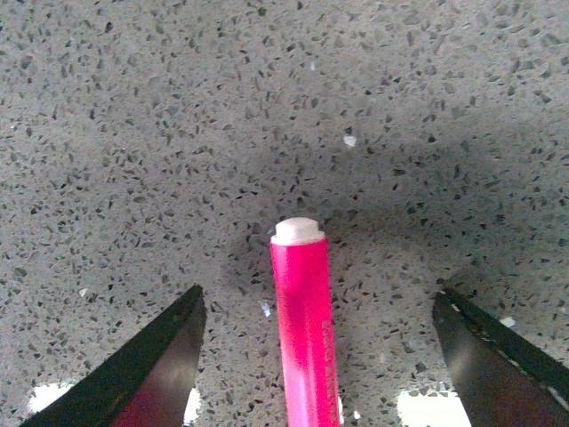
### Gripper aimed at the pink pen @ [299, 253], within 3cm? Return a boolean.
true

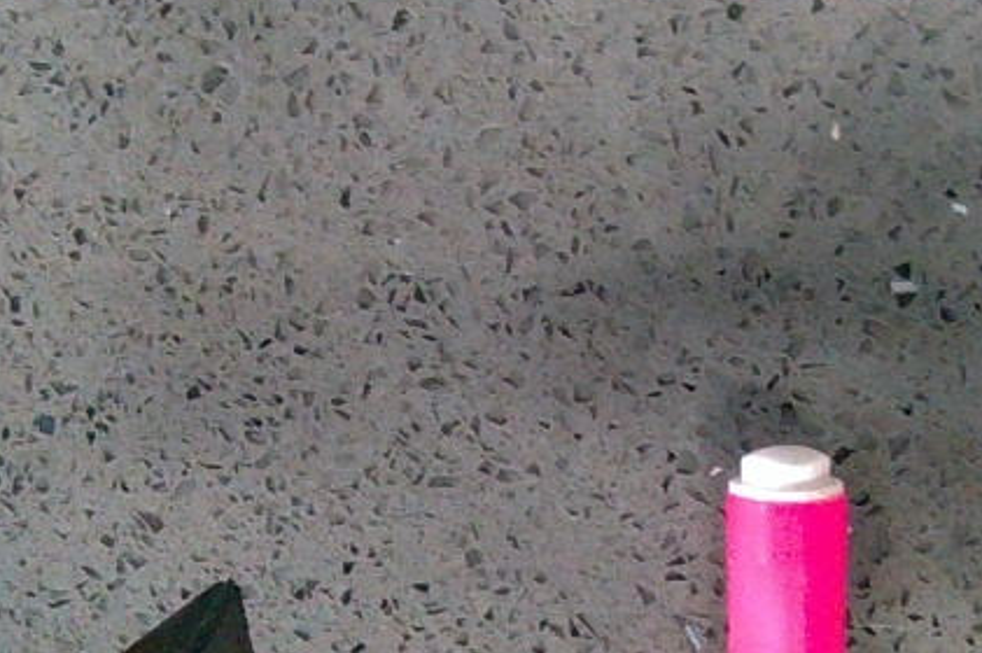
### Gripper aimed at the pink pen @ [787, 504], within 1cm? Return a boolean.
false

